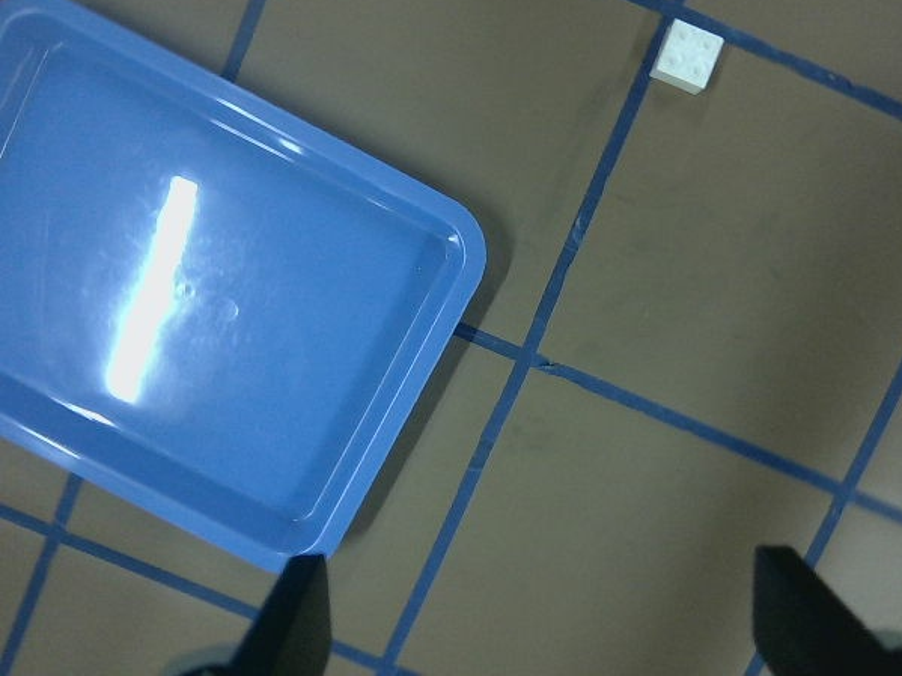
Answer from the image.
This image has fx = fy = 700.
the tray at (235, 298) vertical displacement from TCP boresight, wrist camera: Up 0.035 metres.
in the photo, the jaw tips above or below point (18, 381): Below.
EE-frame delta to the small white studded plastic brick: Right 0.111 metres / up 0.187 metres / forward 0.285 metres.
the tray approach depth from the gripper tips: 0.306 metres.
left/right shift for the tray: Left 0.177 metres.
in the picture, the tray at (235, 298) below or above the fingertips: Above.
